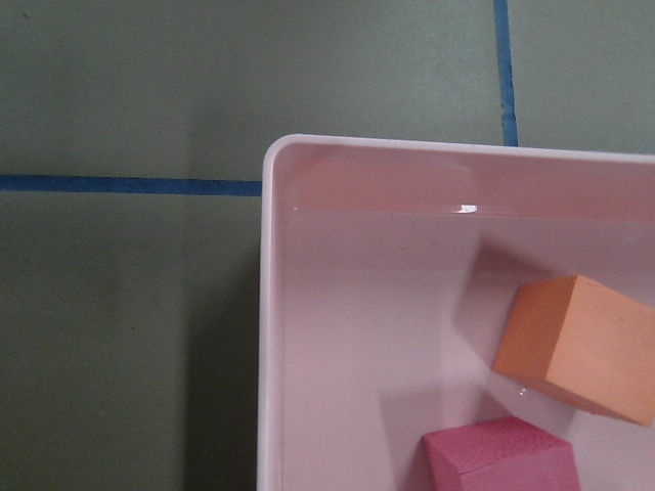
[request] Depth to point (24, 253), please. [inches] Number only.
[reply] 11
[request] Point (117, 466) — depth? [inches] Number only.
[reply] 11
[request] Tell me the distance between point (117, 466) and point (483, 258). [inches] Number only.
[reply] 10
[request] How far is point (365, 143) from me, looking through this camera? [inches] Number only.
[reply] 8
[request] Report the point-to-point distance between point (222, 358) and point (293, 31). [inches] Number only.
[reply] 9
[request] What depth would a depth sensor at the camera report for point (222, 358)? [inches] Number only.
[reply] 12
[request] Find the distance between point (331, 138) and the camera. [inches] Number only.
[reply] 8
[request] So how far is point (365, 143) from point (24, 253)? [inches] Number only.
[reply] 9
